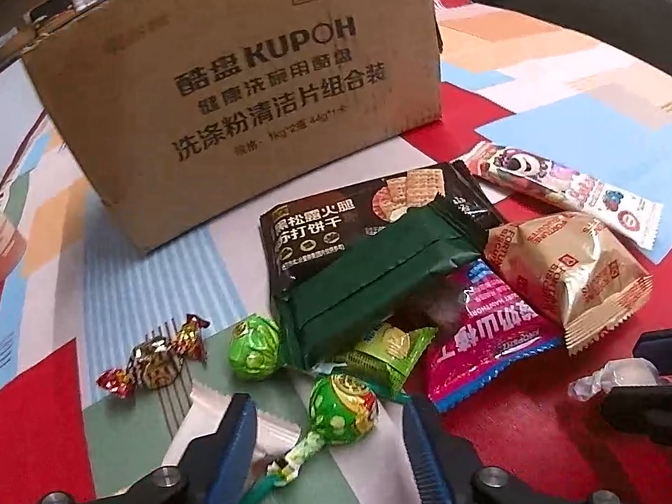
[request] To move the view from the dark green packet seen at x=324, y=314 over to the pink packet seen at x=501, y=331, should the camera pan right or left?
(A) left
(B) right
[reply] B
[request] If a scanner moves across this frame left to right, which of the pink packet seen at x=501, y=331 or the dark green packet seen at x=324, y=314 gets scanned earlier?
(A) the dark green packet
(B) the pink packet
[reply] A
